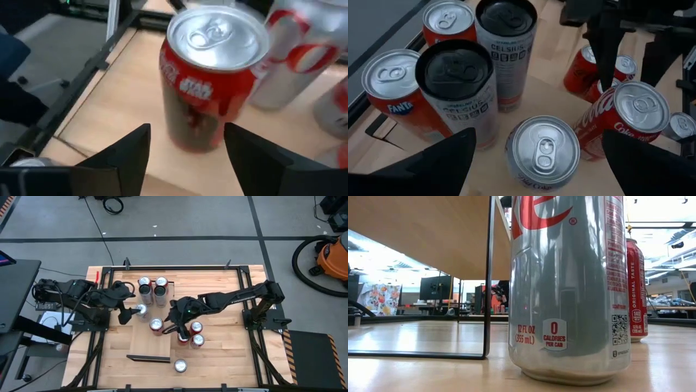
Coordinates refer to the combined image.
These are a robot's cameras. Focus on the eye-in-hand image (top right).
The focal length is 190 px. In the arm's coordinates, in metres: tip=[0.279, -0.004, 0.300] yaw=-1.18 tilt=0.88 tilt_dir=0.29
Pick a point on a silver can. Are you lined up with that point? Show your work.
Silver can: at (541, 151)
Going straight down, the gripper lands at: (530, 155)
Error right in the image ≈ 0.008 m
Error up in the image ≈ 0.004 m
Image right, in the arm's axes = (cos(yaw), sin(yaw)) = (cos(-1.18), sin(-1.18)) = (0.381, -0.925)
Image up, in the arm's axes = (-sin(yaw), cos(yaw)) = (0.925, 0.381)
Move = error right × image right + error up × image up = 0.008 × (0.381, -0.925) + 0.004 × (0.925, 0.381) = (0.007, -0.006) m
Goal = tip + move = (0.279, -0.004) + (0.007, -0.006) = (0.286, -0.010) m
Length of the move = √(0.007² + (-0.006)²) = 0.009 m
Lined up (within 0.02 m)? 0.009 < 0.02, so yes
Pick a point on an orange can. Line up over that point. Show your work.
Orange can: at (394, 91)
Going straight down, the gripper lands at: (530, 155)
Error right in the image ≈ -0.117 m
Error up in the image ≈ 0.049 m
Image right, in the arm's axes = (cos(yaw), sin(yaw)) = (cos(-1.18), sin(-1.18)) = (0.381, -0.925)
Image up, in the arm's axes = (-sin(yaw), cos(yaw)) = (0.925, 0.381)
Move = error right × image right + error up × image up = -0.117 × (0.381, -0.925) + 0.049 × (0.925, 0.381) = (0.001, 0.127) m
Goal = tip + move = (0.279, -0.004) + (0.001, 0.127) = (0.280, 0.123) m
Length of the move = √(0.001² + 0.127²) = 0.127 m
Lined up already (within 0.02 m)? 0.127 ≥ 0.02, so no
